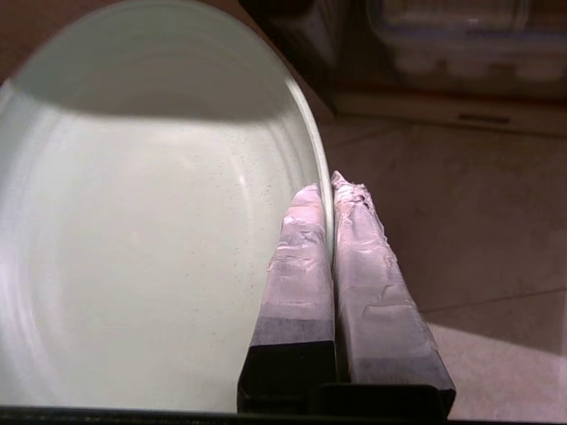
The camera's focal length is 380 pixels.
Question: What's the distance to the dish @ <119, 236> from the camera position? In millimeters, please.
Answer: About 183 mm

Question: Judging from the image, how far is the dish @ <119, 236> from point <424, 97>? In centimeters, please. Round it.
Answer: About 53 cm

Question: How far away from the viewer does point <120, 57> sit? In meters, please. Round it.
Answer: About 0.18 m

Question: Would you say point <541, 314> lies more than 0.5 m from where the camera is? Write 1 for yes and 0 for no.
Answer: 1

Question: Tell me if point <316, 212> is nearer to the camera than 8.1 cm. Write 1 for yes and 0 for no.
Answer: 0

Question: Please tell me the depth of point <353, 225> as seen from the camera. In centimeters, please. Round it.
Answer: About 11 cm

